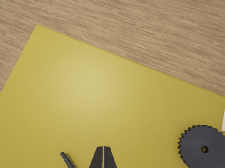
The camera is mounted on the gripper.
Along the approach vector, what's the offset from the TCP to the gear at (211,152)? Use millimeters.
53 mm
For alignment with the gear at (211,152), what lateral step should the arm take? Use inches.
Right: 4.7 in
